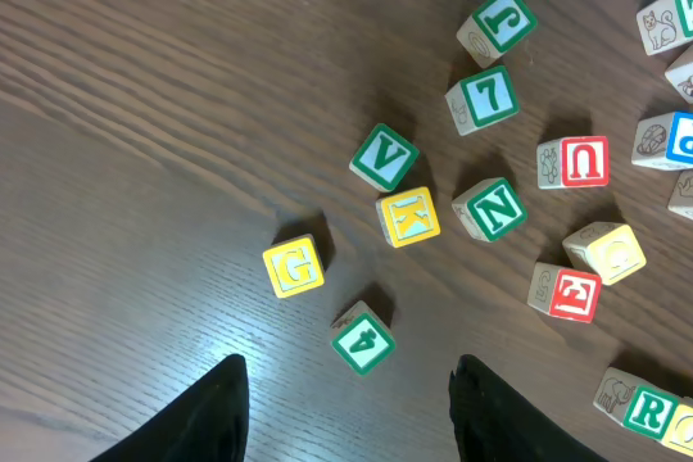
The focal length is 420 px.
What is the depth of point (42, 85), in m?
0.263
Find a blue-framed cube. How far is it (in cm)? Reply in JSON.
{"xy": [675, 136], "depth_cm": 25.4}
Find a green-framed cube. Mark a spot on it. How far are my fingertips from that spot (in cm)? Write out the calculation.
Where the fingertips would meet: pixel (342, 379), depth: about 9.5 cm
Green-framed cube: pixel (385, 158), depth: about 24.6 cm
Ahead = object depth - fingertip depth = 24.6 - 9.5 = 15.1 cm
Right of the fingertips: about 2.4 cm
Down from the fingertips: about -7.7 cm
Distance = sqrt(ahead^2 + right^2 + down^2) = sqrt(15.1^2 + 2.4^2 + (-7.7)^2) = 17.1 cm
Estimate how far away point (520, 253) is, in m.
0.285
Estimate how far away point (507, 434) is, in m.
0.064
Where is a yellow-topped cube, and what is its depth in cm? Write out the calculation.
Location: (290, 257)
Edge pixels: (285, 241), (302, 292)
Span in pixels = sqrt((302 - 285)^2 + (292 - 241)^2) = 54 px
True span: about 3.2 cm
Depth = focal length * true span / span in pixels = 420 * 3.2 / 54 = 24.9 cm
